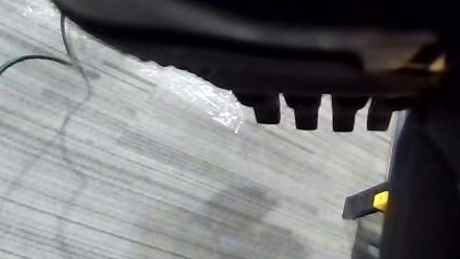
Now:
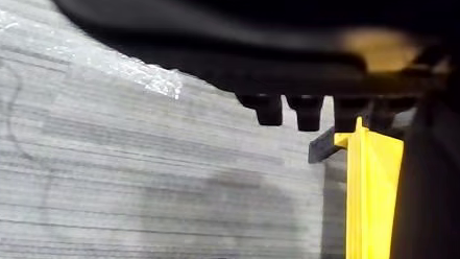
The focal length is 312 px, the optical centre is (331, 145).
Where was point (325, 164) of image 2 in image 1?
[359, 223]
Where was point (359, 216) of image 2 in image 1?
out of view
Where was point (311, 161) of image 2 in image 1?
[345, 216]
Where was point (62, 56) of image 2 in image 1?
[150, 79]
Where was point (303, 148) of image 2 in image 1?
[339, 202]
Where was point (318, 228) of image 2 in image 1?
out of view
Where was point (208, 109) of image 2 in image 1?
[260, 146]
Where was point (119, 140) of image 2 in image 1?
[178, 162]
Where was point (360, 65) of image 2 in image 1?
on the gripper
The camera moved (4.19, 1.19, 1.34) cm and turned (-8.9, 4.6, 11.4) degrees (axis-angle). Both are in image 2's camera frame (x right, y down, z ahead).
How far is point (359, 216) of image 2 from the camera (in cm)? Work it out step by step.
In image 1: out of view, so can't triangulate
Estimated depth ≈ 49.9 cm
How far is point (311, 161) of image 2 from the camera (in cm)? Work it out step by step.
In image 1: (345, 216)
Lens distortion: small
Corrected for the turn = (345, 216) rotated by (8.9, -4.6, -11.4) degrees = (329, 165)
Disparity in x = 329 - 311 = 18 px
Pixels from centre = 329 - 331 = -2 px
Depth = (focal length * move right - pixels from centre * move ahead) / disparity = (312 * 4.19 - (-2) * 1.34) / 18 = (1307.28 - (-2.68)) / 18 = 1309.96 / 18 = 72.8 cm
